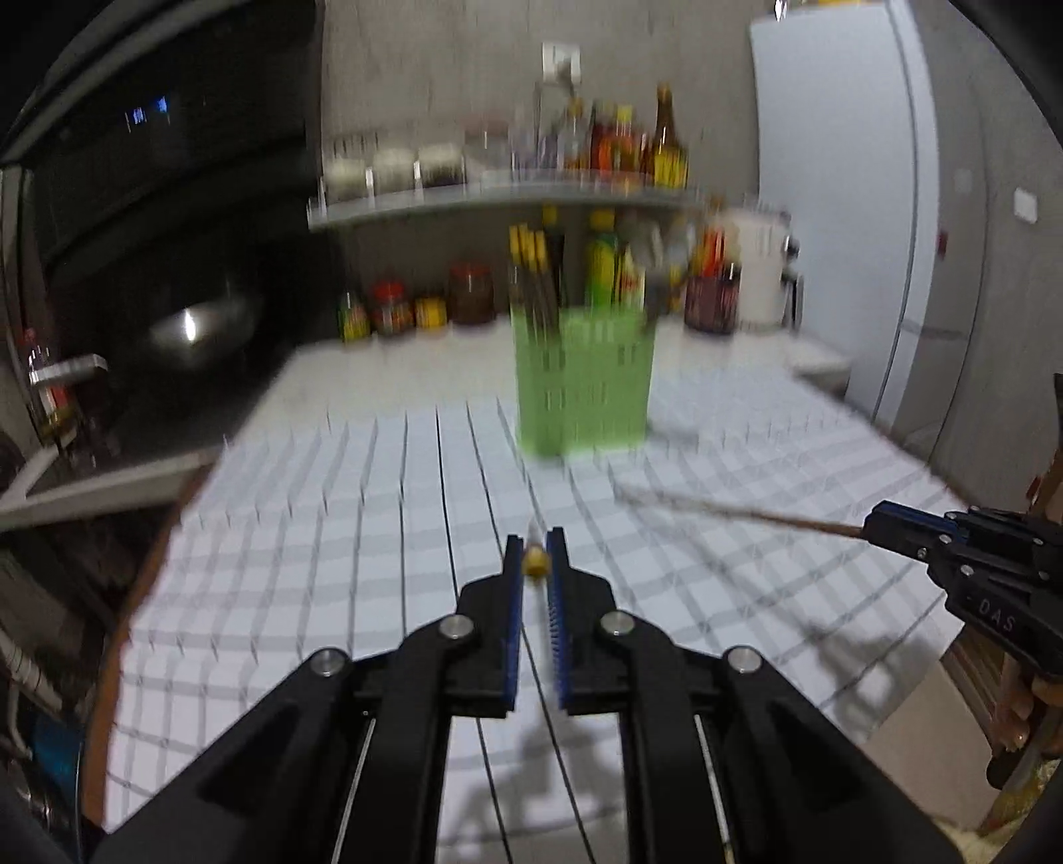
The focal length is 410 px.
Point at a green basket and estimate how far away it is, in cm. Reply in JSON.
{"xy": [584, 382], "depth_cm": 38.9}
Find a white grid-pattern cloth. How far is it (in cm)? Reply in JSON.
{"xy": [345, 535], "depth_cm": 32.5}
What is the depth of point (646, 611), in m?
0.259
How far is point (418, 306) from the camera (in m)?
0.798
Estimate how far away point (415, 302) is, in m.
0.803
